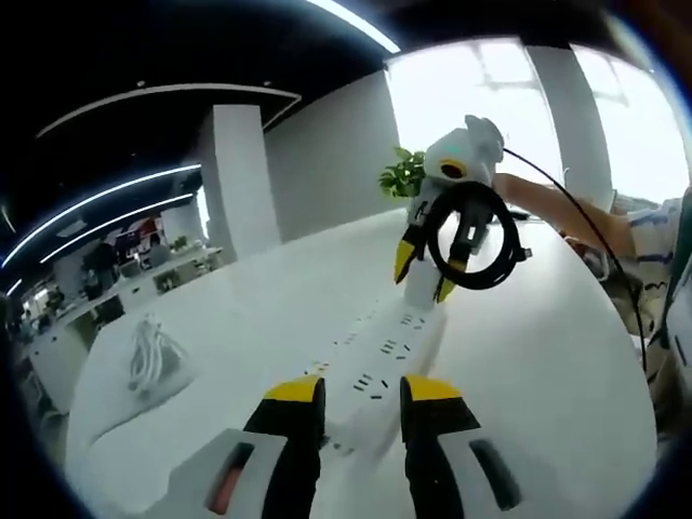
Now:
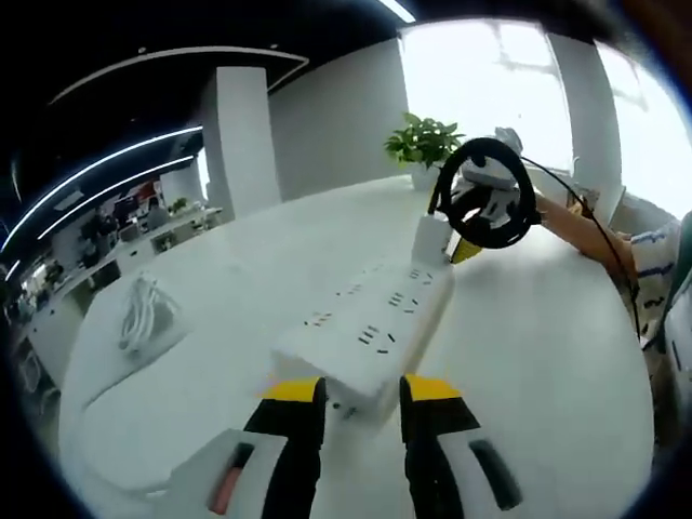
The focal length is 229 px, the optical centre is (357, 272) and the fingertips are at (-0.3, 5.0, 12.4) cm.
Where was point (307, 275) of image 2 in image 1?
[306, 322]
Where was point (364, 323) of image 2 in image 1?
[360, 371]
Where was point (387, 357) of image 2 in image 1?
[381, 402]
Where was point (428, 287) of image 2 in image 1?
[420, 331]
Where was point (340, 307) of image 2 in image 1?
[337, 356]
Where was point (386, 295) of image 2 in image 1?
[380, 343]
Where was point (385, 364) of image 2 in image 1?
[379, 408]
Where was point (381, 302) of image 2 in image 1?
[374, 350]
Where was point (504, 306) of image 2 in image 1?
[497, 337]
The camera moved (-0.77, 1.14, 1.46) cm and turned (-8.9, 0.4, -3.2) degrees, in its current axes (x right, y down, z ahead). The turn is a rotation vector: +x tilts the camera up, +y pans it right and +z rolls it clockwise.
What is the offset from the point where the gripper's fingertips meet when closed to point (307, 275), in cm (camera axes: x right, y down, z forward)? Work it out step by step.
In image 1: (306, 322)
Lens distortion: small
Corrected for the turn = (306, 322) rotated by (8.9, -0.4, 3.2) degrees = (304, 283)
Shift in y = 283 − 275 = 8 px, too small to triangulate
Depth ≈ 30.7 cm
Right of the camera = (x − centre x) × depth / focal length = (307 − 357) × 30.7 / 229 = -6.7 cm
Down from the camera = (y − centre y) × depth / focal length = (275 − 272) × 30.7 / 229 = 0.4 cm
From the fingertips = (right, down, depth) − fingertips = (-6.7, 0.4, 30.7) − (-0.3, 5.0, 12.4) = (-6.4, -4.6, 18.3) cm
If I closed now, would that point be between the fingertips? no
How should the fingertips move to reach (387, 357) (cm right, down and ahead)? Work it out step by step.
In image 1: (381, 402)
Lens distortion: noticeable, but triangulation still works here
Corrected for the turn = (381, 402) rotated by (8.9, -0.4, 3.2) degrees = (372, 359)
Shift in x = 372 − 387 = -15 px
Pixels from centre = 372 − 357 = 15 px
Depth = (focal length × move right − pixels from centre × move ahead) / shift = (229 × (-0.77) − 15 × 1.46) / (-15) = (-176.33 − 21.9) / (-15) = -198.23 / (-15) = 13.2 cm
Right of the camera ≈ 1.9 cm
Down from the camera ≈ 5.1 cm
From the fingertips = (right, down, depth) − fingertips = (1.9, 5.1, 13.2) − (-0.3, 5.0, 12.4) = (2.2, 0.1, 0.8) cm
If I closed now, would that point be between the fingertips? maybe
